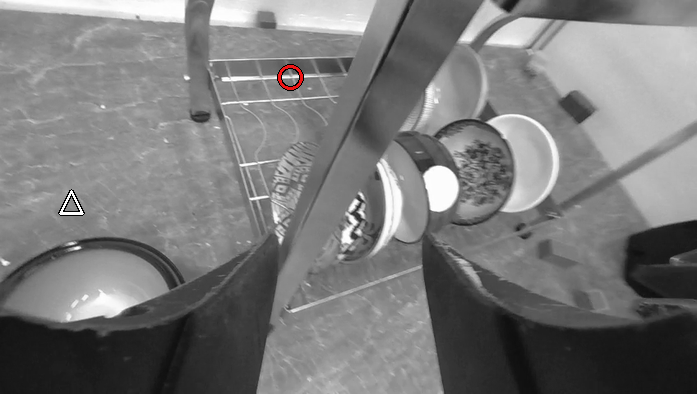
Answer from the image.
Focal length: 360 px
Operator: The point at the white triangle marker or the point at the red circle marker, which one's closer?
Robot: The nearer one is the point at the white triangle marker.
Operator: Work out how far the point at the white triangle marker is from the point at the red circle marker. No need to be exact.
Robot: Just about 30 centimetres.
